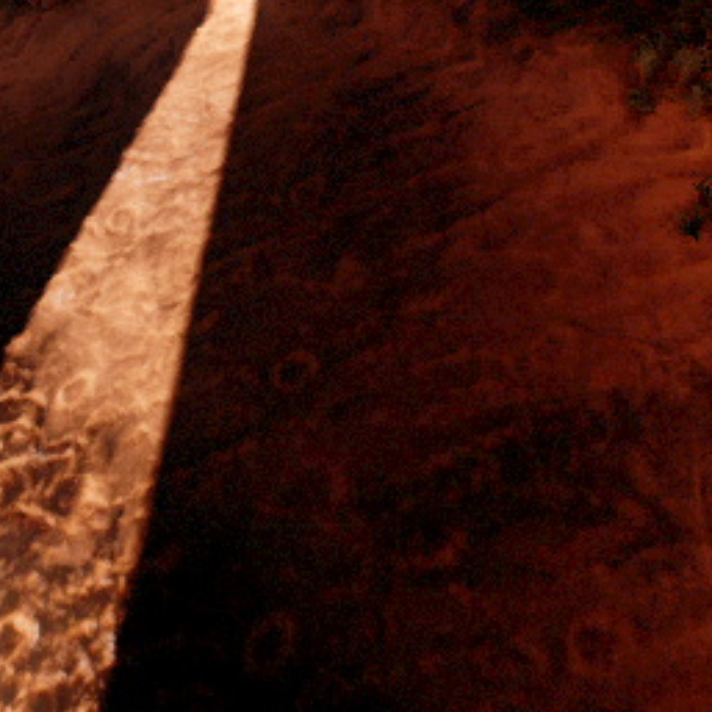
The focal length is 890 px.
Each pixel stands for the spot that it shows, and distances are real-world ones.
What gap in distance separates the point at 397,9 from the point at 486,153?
1.30 m

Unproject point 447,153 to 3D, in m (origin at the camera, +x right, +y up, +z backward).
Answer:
(0.41, 0.95, -4.06)

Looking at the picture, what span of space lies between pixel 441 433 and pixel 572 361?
1.74ft

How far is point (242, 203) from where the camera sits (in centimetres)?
421

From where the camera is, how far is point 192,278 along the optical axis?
4.04 metres

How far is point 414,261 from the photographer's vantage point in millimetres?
3792

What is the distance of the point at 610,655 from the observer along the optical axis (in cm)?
288

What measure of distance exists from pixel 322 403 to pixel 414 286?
0.62 metres

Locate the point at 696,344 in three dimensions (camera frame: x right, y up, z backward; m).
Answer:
(1.14, 0.08, -3.30)

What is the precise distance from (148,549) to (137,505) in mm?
184

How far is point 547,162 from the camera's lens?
388 cm

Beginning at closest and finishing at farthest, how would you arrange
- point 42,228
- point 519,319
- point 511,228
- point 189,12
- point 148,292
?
point 519,319 < point 511,228 < point 148,292 < point 42,228 < point 189,12

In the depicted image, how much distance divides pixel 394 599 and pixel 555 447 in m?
0.73

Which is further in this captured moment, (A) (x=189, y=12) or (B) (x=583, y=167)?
(A) (x=189, y=12)

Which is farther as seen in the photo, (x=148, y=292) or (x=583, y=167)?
(x=148, y=292)

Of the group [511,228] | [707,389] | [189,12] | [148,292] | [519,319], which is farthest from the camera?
[189,12]

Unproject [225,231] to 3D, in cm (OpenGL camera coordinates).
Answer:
(-63, 60, -415)

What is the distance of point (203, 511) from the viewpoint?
11.3 feet

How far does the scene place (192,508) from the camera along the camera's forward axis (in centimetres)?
344

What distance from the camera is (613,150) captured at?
12.5 ft

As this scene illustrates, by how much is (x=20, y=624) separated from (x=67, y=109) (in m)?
3.01

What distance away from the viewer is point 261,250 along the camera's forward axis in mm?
4013
